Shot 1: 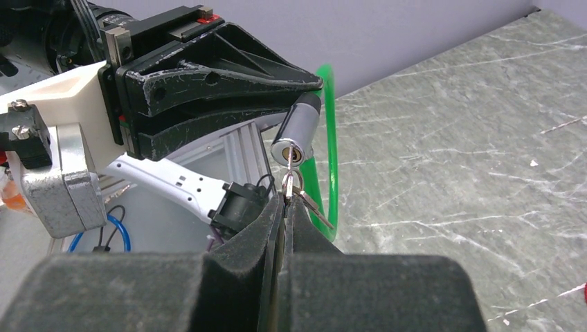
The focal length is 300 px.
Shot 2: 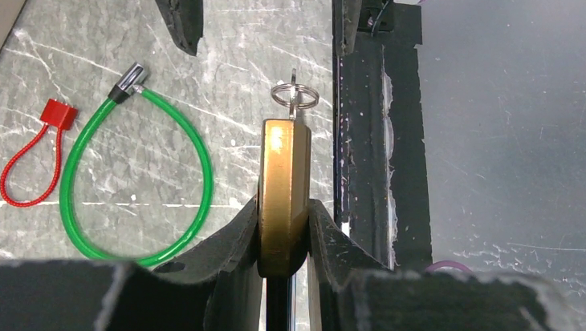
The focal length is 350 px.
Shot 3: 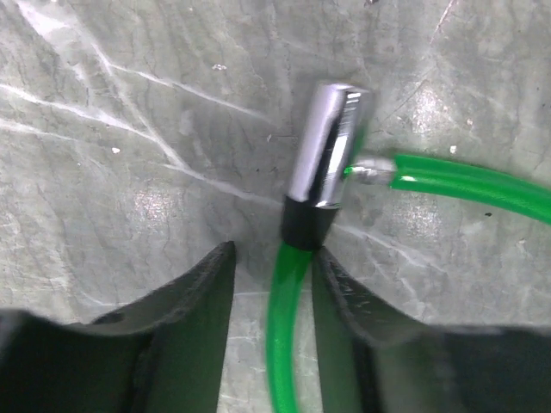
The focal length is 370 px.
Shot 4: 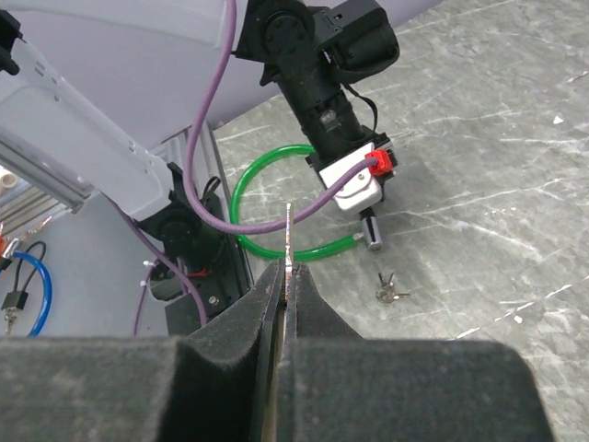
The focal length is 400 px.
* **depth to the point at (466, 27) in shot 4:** 24.4in
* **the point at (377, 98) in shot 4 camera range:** 24.2in
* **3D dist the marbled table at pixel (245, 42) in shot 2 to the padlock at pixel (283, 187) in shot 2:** 17.4in
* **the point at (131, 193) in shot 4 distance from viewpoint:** 16.8in
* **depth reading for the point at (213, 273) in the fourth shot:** 21.8in
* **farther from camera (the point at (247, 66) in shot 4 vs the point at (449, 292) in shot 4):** The point at (247, 66) in shot 4
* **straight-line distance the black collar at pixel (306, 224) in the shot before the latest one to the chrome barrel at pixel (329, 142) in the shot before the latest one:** 1.3in
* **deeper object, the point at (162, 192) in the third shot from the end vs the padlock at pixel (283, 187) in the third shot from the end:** The point at (162, 192) in the third shot from the end
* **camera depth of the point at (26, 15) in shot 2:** 19.2in
